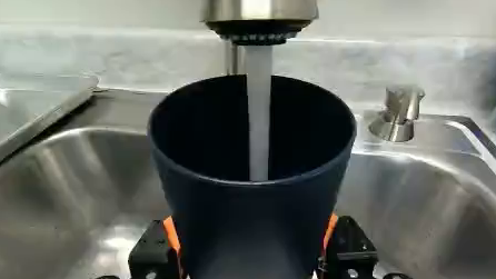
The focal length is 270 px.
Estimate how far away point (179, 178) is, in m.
0.084
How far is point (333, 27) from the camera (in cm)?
38.4
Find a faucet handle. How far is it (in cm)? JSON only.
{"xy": [403, 98], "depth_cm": 30.5}
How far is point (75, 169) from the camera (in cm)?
37.8
